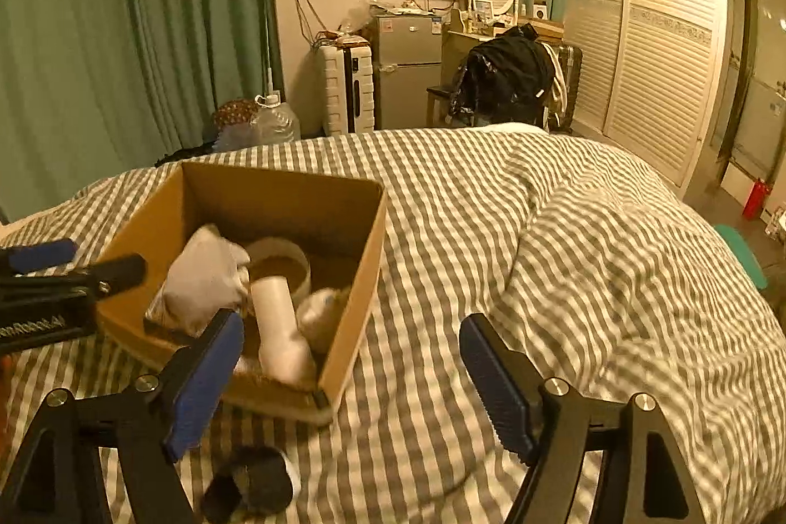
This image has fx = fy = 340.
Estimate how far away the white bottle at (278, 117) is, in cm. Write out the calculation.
Actual span ≈ 22.9 cm
Edges: (250, 123), (295, 114)
Span in the image = √((295 − 250)² + (123 − 114)²) = 46 px
Distance = focal length × actual span / span in the image = 340 × 22.9 / 46 = 169.3 cm
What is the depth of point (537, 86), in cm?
116.6
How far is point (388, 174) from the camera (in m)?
0.465
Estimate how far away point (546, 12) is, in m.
2.031
